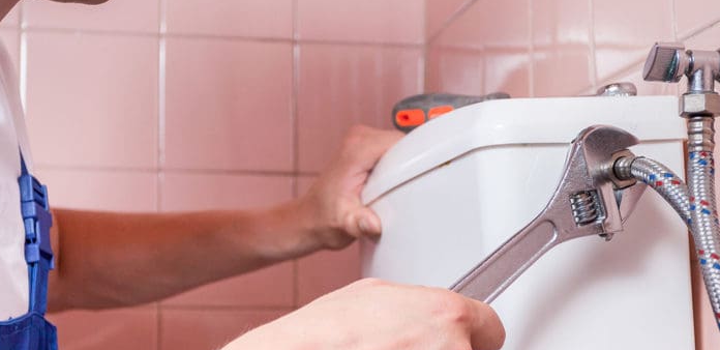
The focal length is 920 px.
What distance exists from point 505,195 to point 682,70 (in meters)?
0.12

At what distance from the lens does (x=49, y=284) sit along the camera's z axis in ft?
3.20

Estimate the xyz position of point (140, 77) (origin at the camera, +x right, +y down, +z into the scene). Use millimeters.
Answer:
(-295, -131, 1234)

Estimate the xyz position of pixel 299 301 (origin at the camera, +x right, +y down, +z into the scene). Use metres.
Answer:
(-0.08, 0.17, 1.25)

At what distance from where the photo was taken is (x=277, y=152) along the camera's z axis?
1.26m

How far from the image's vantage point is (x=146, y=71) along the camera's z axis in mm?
1236

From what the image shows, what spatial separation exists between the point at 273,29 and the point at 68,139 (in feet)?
1.02

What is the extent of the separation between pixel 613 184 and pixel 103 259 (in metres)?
0.64

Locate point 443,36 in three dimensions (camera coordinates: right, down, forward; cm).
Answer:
(11, -18, 120)

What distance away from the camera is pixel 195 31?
4.10ft

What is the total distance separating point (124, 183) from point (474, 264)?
30.7 inches

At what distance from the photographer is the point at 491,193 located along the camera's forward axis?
52 centimetres

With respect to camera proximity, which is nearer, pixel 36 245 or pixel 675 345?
pixel 675 345

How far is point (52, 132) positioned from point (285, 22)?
344mm

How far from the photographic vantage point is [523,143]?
0.52m

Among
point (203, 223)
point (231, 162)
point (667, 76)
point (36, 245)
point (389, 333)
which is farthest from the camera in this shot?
point (231, 162)

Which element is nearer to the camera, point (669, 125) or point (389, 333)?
point (389, 333)

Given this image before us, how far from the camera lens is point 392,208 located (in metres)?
0.72

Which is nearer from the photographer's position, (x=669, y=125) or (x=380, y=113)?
(x=669, y=125)

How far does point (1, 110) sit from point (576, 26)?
0.52 metres

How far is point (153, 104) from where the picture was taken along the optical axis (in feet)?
4.05

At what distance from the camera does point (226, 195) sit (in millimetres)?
1238

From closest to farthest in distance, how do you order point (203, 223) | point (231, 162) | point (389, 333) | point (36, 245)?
1. point (389, 333)
2. point (36, 245)
3. point (203, 223)
4. point (231, 162)
